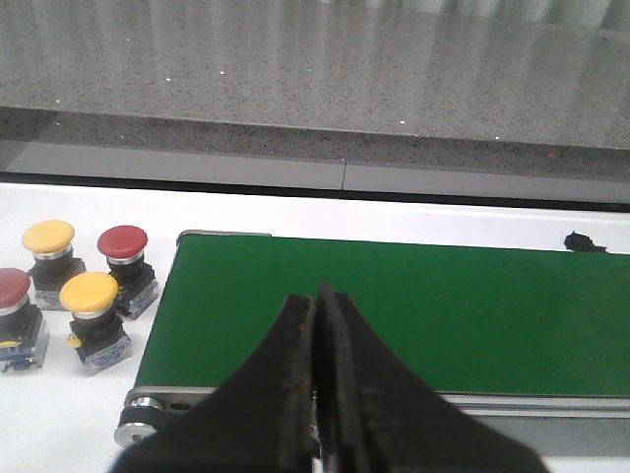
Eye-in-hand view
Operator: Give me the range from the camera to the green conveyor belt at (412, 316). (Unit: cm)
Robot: Looks like 36.0 centimeters.
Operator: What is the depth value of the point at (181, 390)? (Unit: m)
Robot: Its depth is about 0.294 meters.
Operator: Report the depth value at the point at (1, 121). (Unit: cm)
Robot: 53.1 centimeters from the camera.
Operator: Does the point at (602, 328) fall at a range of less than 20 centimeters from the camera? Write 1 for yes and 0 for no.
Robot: 0
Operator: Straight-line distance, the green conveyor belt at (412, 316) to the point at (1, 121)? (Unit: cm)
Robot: The distance is about 48.3 centimeters.
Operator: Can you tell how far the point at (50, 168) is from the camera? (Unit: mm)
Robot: Roughly 574 millimeters from the viewpoint.
